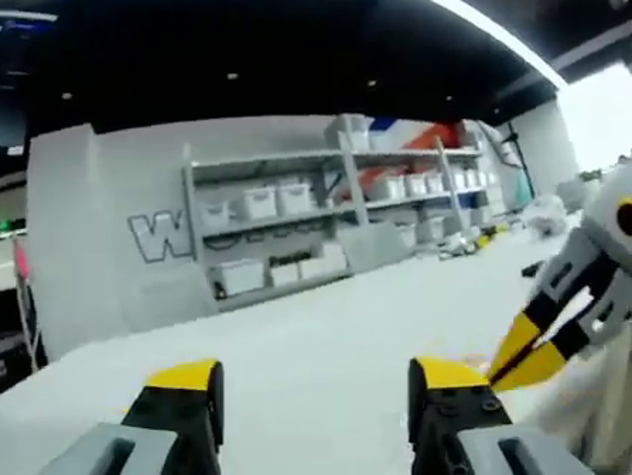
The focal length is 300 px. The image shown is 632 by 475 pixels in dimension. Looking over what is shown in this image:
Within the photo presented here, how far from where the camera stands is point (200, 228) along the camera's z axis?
7.048ft

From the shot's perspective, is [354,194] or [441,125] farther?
[441,125]

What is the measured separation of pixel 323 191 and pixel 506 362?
10.874 ft

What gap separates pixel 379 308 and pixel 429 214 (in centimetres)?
346.7

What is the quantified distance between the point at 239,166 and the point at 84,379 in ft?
7.602

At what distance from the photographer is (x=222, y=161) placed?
2.354 meters

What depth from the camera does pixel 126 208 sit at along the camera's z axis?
96.74 inches

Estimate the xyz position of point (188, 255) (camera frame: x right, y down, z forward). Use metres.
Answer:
(-1.219, 0.174, 2.703)

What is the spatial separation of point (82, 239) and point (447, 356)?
2.867m

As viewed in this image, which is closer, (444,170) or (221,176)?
(221,176)

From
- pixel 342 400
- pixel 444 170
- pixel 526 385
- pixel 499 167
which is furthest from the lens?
pixel 499 167

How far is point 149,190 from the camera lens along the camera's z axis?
8.507 feet

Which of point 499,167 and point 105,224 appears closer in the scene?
point 105,224

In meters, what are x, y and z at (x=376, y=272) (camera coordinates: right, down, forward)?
(0.296, 0.169, 1.440)

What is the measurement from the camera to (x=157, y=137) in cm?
267.8

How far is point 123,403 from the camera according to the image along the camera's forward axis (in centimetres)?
32.2

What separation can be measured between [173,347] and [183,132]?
275.1 centimetres

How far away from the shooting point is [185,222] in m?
2.735

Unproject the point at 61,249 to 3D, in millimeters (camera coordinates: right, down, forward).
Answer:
(-2256, 124, 1956)

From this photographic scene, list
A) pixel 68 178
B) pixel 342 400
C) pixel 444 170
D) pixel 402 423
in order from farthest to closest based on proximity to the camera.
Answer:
1. pixel 444 170
2. pixel 68 178
3. pixel 342 400
4. pixel 402 423

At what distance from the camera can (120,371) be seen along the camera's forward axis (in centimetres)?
49.6

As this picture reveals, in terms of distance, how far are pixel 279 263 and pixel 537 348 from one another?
2994 mm

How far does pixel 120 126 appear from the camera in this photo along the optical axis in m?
2.545
